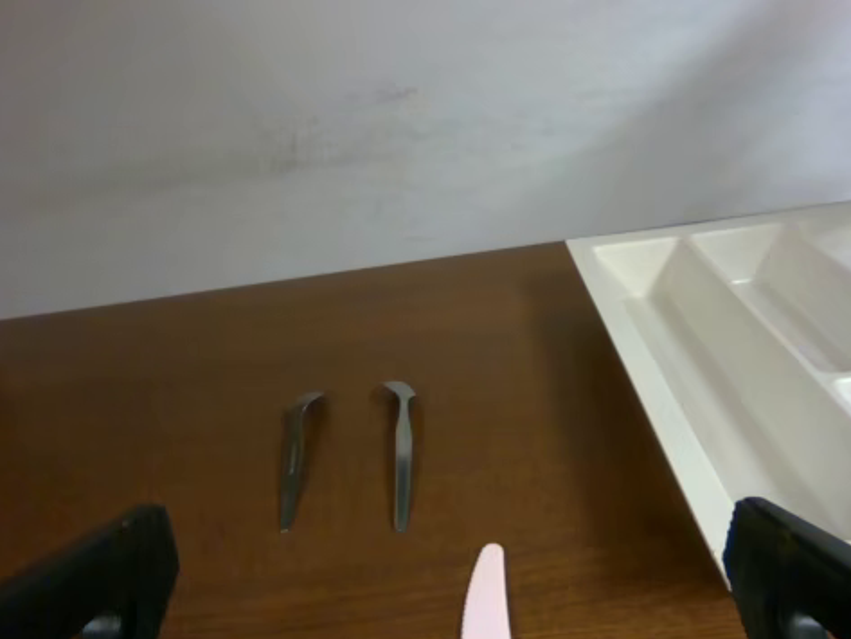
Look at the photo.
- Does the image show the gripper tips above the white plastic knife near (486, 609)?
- Yes.
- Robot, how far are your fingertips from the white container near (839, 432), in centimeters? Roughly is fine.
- The separation between the fingertips and the white container near (839, 432) measures 27 cm.
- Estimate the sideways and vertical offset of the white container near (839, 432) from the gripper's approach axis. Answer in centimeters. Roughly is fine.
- The in-plane displacement from the gripper axis to the white container near (839, 432) amounts to 19 cm to the right and 10 cm down.
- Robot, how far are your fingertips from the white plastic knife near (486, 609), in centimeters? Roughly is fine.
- The separation between the fingertips and the white plastic knife near (486, 609) measures 20 cm.
